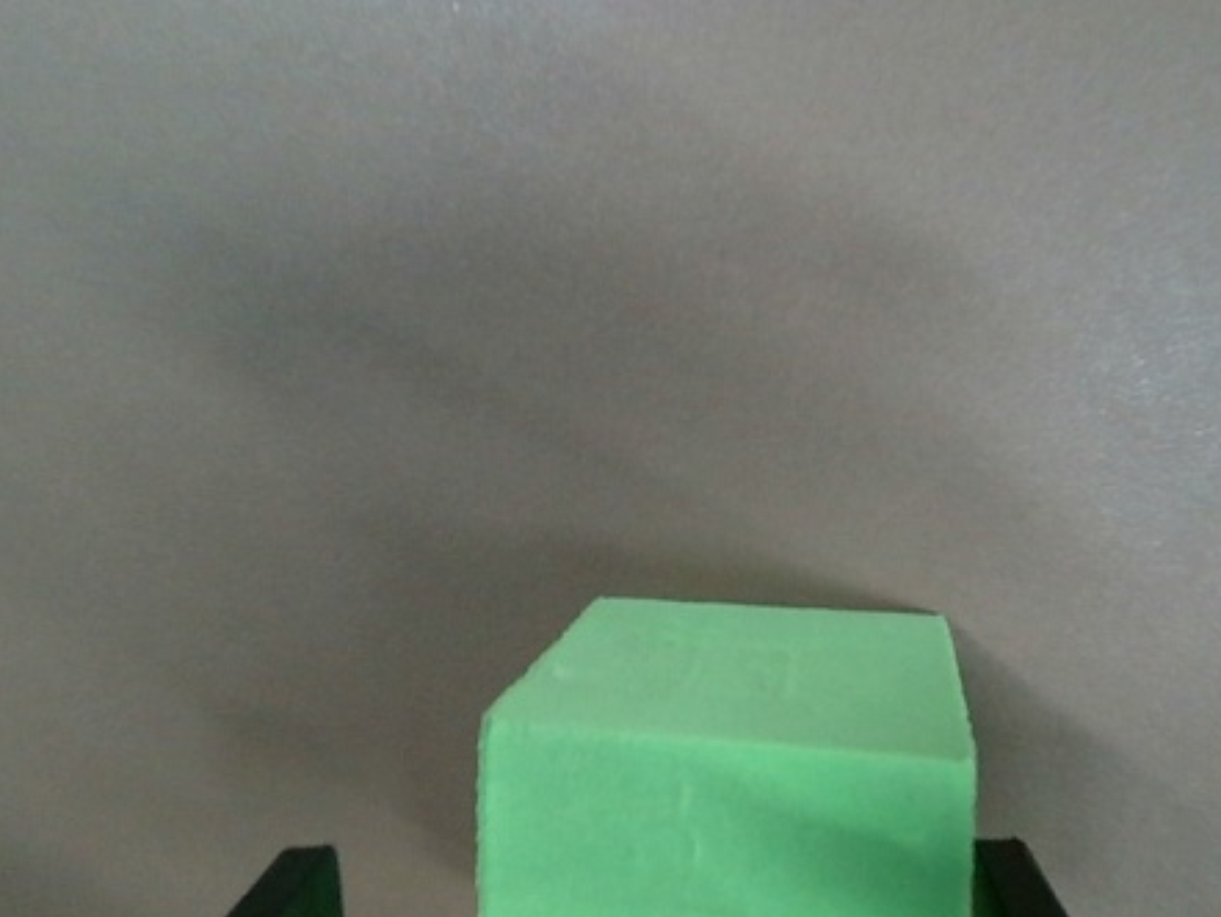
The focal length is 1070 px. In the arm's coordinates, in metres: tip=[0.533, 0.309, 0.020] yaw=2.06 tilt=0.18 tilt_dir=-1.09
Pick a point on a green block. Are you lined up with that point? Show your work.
Green block: at (727, 794)
Going straight down, the gripper lands at: (660, 857)
Offset right in the picture ≈ 0.018 m
Offset up in the picture ≈ 0.028 m
Picture right, in the arm's axes = (cos(yaw), sin(yaw)) = (cos(2.06), sin(2.06)) = (-0.470, 0.883)
Picture up, in the arm's axes = (-sin(yaw), cos(yaw)) = (-0.883, -0.470)
Move = offset right × picture right + offset up × picture up = 0.018 × (-0.470, 0.883) + 0.028 × (-0.883, -0.470) = (-0.033, 0.003) m
Goal = tip + move = (0.533, 0.309) + (-0.033, 0.003) = (0.500, 0.312) m
Length of the move = √((-0.033)² + 0.003²) = 0.033 m
Lined up (within 0.02 m)? 0.033 ≥ 0.02, so no
